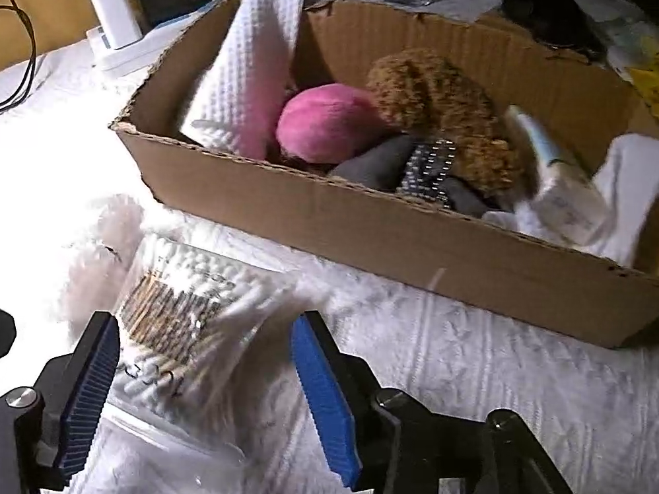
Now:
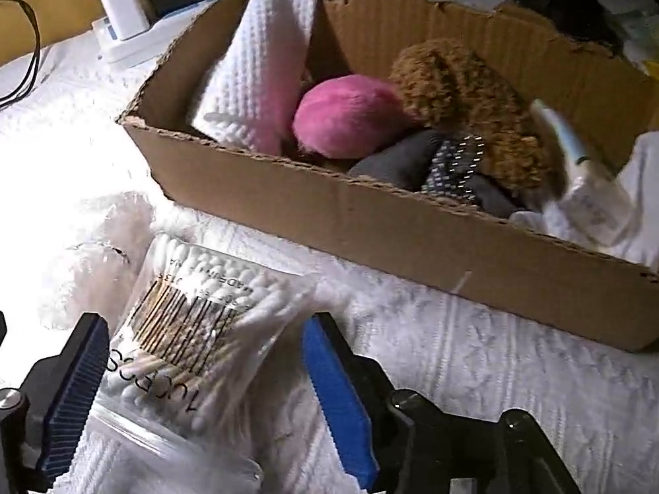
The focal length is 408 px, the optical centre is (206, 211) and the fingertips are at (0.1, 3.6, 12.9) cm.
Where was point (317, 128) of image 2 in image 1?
[297, 134]
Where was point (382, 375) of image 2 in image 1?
[369, 375]
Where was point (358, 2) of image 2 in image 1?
[341, 14]
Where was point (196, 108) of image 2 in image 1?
[184, 115]
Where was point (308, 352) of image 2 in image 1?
[297, 350]
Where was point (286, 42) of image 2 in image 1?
[271, 53]
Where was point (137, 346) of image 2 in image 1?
[127, 336]
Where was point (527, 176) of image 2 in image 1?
[497, 178]
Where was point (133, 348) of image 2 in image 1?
[124, 338]
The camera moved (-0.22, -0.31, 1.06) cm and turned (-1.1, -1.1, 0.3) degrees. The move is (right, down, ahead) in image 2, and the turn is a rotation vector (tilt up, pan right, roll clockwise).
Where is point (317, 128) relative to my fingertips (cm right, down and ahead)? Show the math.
In image 1: (297, 134)
Lens distortion: small
Without the rotation = (297, 134) rotated by (1.1, 1.1, -0.3) degrees = (305, 125)
Disparity in x = 305 - 317 = -12 px
Pixels from centre = 305 - 206 = 99 px
Depth = (focal length * move right - pixels from centre * move ahead) / disparity = (408 * (-0.22) - 99 * 1.06) / (-12) = (-89.76 - 104.94) / (-12) = -194.7 / (-12) = 16.2 cm
Right of the camera: about 4.6 cm
Down from the camera: about -3.5 cm
From the fingertips = (right, down, depth) - fingertips = (4.6, -3.5, 16.2) - (0.1, 3.6, 12.9) = (4.5, -7.1, 3.3) cm
Between the fingers? no
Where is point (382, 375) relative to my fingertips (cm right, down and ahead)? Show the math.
In image 1: (369, 375)
Lens distortion: too large to triangulate
Depth by eye: about 8.6 cm
Right of the camera: about 4.3 cm
Down from the camera: about 4.0 cm
From the fingertips = (right, down, depth) - fingertips = (4.3, 4.0, 8.6) - (0.1, 3.6, 12.9) = (4.2, 0.4, -4.3) cm
Between the fingers? maybe
